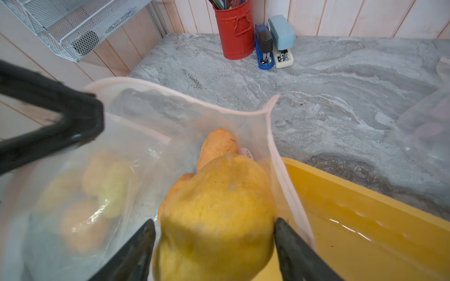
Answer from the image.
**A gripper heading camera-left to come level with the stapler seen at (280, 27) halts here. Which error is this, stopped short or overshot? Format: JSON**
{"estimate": "overshot"}

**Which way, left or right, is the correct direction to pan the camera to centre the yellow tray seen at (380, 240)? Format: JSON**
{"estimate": "right"}

